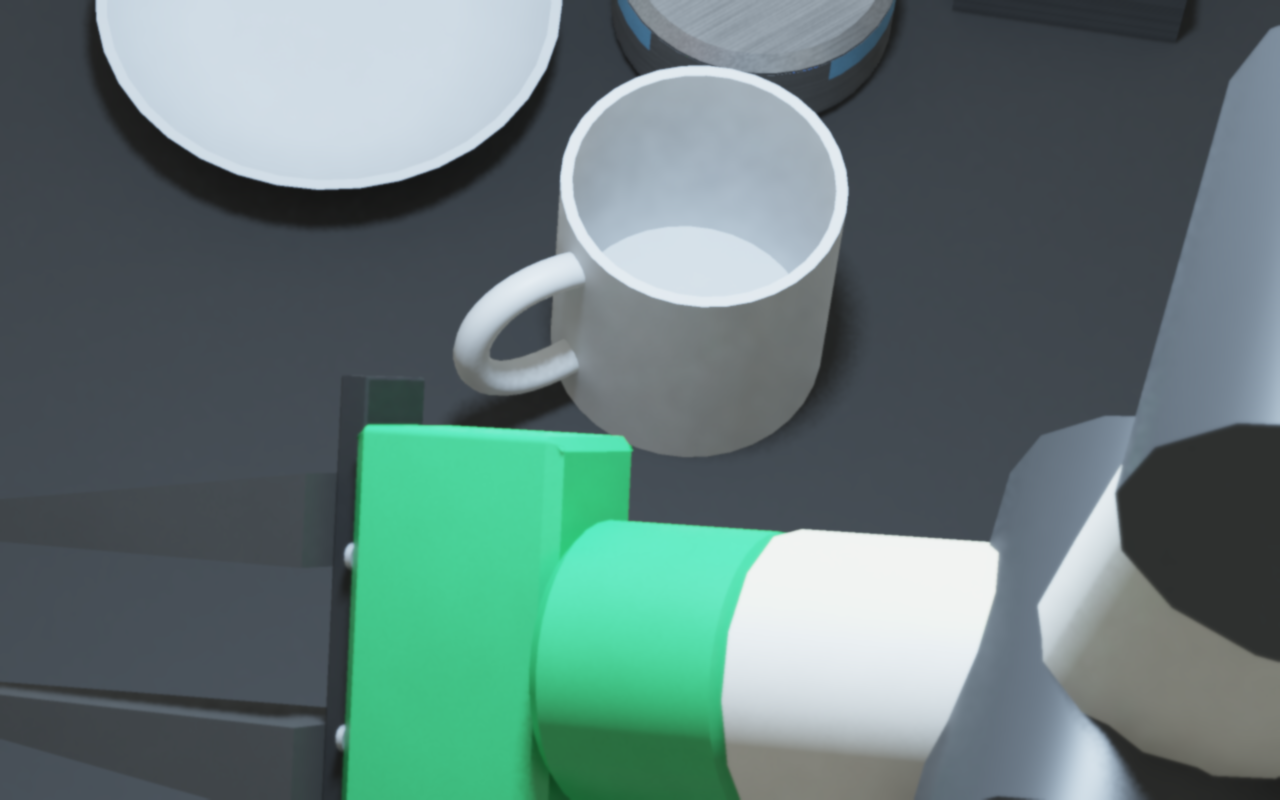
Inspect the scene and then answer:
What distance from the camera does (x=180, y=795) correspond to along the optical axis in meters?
1.19

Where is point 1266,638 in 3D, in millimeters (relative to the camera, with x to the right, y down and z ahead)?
(94, 36, 658)

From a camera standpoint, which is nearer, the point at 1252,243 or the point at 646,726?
the point at 1252,243

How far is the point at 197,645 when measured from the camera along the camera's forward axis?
1215mm

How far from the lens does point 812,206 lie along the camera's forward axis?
4.073 ft

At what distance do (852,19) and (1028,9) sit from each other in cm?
6.9

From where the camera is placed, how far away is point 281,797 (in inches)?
32.13

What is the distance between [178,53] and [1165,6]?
0.30 meters

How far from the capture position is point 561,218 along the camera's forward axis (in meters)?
1.21

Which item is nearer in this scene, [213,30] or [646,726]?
[646,726]

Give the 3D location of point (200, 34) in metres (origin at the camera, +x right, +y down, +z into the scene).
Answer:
(-0.131, -0.109, 1.314)

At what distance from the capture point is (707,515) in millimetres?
1245

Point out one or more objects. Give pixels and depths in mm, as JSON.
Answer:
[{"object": "mug", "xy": [683, 224], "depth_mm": 1288}]

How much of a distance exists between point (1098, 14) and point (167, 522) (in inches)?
22.24

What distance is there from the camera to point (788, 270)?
128.1 centimetres

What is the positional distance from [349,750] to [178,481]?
43.4cm

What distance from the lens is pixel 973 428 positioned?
1.26 m

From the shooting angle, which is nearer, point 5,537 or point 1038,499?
point 1038,499
